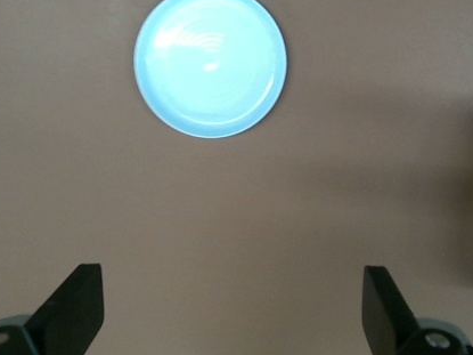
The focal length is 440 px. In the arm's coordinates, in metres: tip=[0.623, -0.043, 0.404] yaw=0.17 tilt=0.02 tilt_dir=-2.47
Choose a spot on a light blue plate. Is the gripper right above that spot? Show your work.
Light blue plate: pixel (209, 47)
Spot straight below the gripper: (259, 140)
Offset right in the image ≈ -0.060 m
Offset up in the image ≈ 0.119 m
Image right, in the arm's axes = (cos(yaw), sin(yaw)) = (cos(0.17), sin(0.17)) = (0.986, 0.169)
Image up, in the arm's axes = (-sin(yaw), cos(yaw)) = (-0.169, 0.986)
Move = offset right × image right + offset up × image up = -0.060 × (0.986, 0.169) + 0.119 × (-0.169, 0.986) = (-0.079, 0.107) m
Goal = tip + move = (0.623, -0.043) + (-0.079, 0.107) = (0.544, 0.064) m
Distance to move = √((-0.079)² + 0.107²) = 0.133 m
Lined up (within 0.02 m)? 0.133 ≥ 0.02, so no
